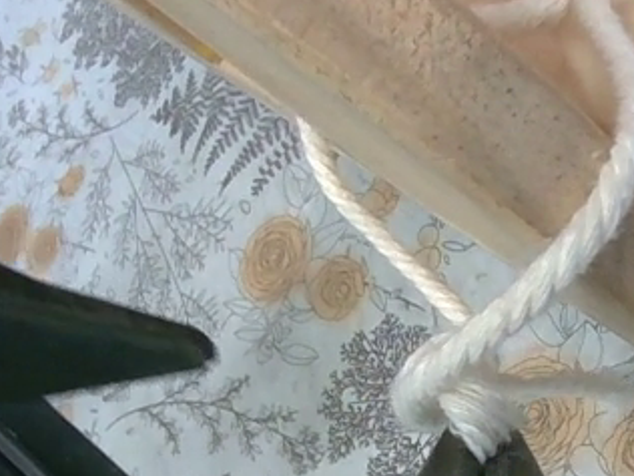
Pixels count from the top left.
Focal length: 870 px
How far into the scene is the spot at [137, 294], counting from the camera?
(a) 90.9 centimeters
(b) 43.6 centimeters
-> b
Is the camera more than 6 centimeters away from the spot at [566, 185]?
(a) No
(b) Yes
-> b
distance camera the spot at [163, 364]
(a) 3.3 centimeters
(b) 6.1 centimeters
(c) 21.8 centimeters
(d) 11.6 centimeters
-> c
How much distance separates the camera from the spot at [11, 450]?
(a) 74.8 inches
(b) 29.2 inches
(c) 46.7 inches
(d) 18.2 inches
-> d
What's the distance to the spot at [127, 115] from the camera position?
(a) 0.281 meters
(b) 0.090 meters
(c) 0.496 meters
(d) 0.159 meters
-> c
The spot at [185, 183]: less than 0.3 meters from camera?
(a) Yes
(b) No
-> b
